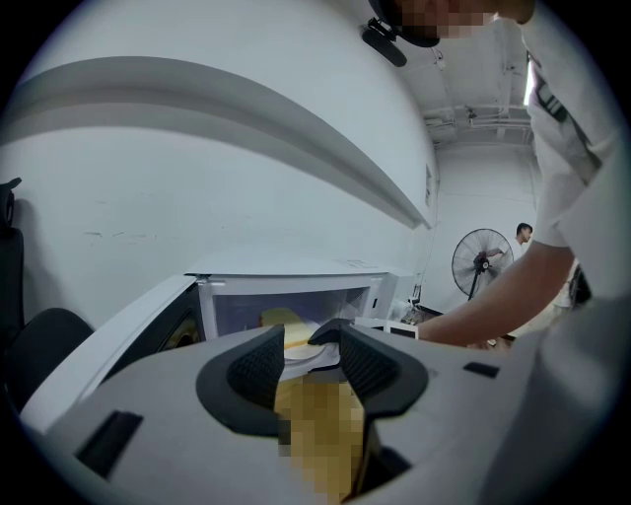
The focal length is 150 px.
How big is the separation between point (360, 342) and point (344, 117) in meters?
0.837

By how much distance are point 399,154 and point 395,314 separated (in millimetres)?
1272

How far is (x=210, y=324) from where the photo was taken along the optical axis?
16.8 cm

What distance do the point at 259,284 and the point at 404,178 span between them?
140.5 centimetres

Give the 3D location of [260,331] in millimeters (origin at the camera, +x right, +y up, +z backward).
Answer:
(-40, -58, -98)

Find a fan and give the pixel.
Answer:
(481,260)

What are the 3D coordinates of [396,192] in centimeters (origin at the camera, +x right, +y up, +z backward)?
(68.8, 50.2, -111.3)

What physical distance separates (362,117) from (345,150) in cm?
23.9

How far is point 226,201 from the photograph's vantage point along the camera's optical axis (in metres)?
0.470

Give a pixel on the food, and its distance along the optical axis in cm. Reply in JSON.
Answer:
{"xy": [278, 318], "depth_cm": 36.2}

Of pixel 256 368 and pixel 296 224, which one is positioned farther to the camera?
pixel 296 224

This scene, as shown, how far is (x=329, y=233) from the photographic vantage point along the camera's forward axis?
83.3 cm

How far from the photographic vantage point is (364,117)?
641 mm

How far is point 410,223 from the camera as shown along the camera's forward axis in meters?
1.813

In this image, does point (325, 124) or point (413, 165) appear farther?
point (413, 165)

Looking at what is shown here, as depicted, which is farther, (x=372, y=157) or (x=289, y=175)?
(x=372, y=157)

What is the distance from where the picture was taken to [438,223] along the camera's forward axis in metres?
2.210

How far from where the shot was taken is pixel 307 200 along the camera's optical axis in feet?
2.299

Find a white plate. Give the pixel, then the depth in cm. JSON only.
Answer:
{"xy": [302, 355], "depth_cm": 27.8}

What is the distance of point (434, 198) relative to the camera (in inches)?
81.59
